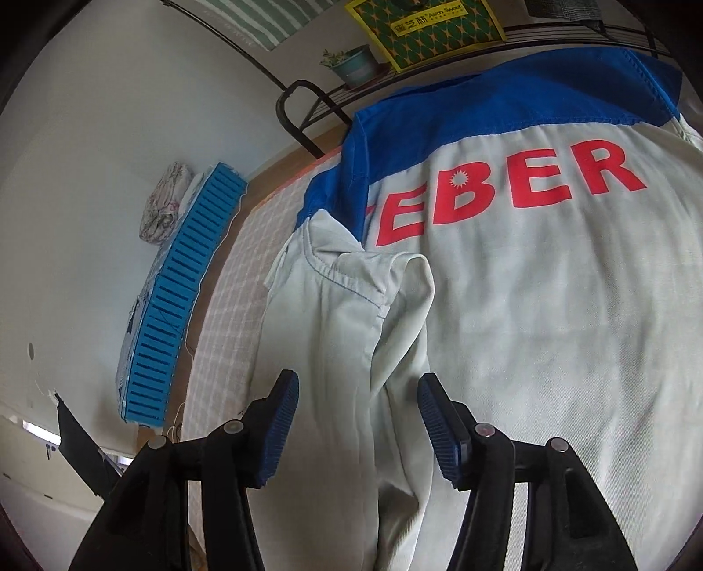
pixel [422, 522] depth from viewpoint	10 centimetres
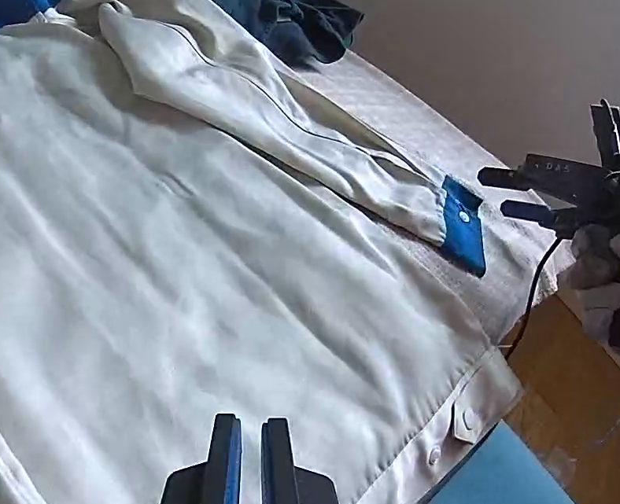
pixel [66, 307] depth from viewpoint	23 centimetres
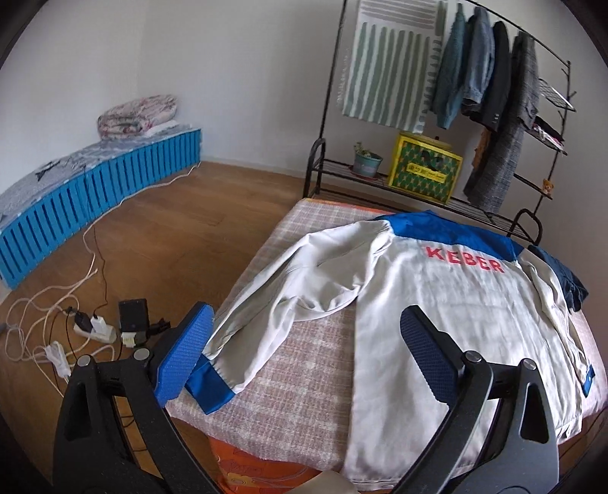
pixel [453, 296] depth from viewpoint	40 centimetres
